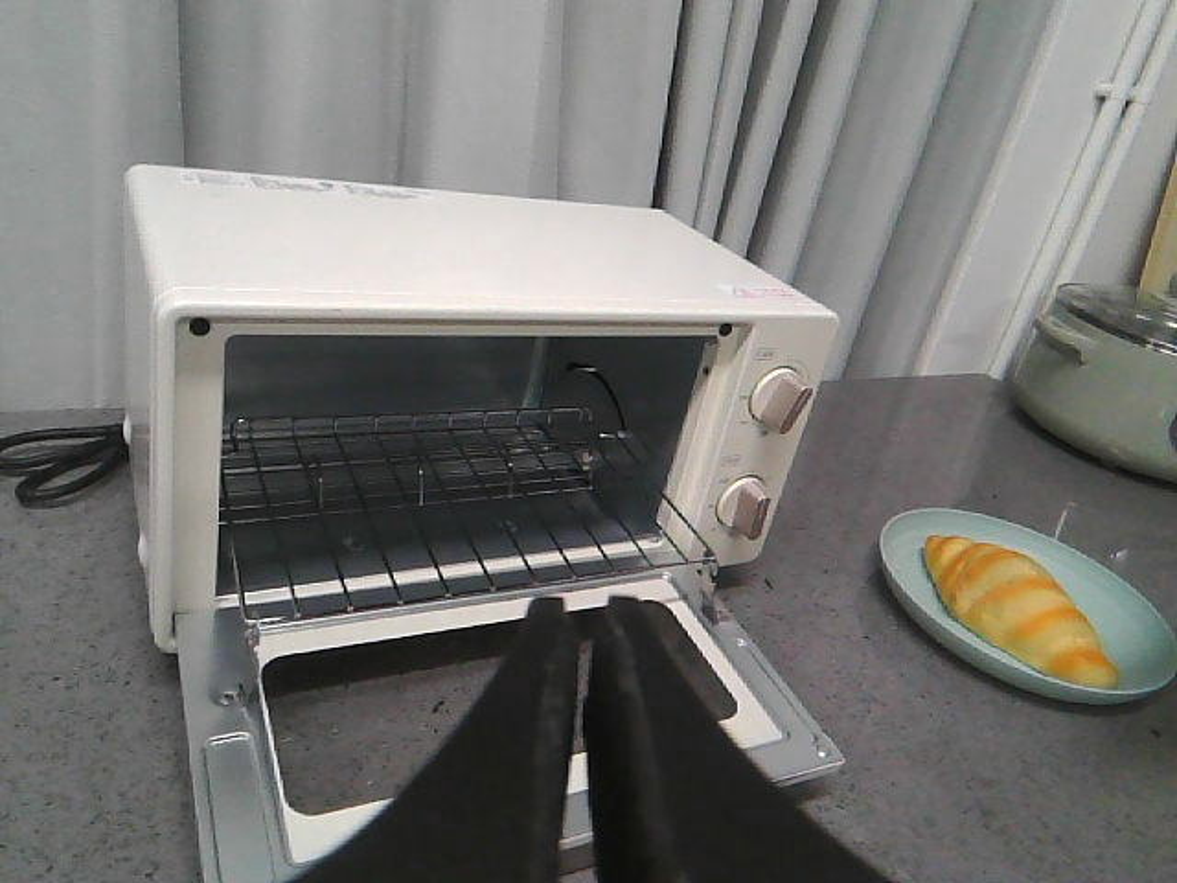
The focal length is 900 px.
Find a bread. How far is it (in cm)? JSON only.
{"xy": [995, 587], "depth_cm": 60.7}
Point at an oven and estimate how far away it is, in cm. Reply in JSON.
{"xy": [423, 412], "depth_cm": 62.4}
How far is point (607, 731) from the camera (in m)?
0.089
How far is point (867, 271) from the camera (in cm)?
96.5
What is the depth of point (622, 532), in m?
0.571
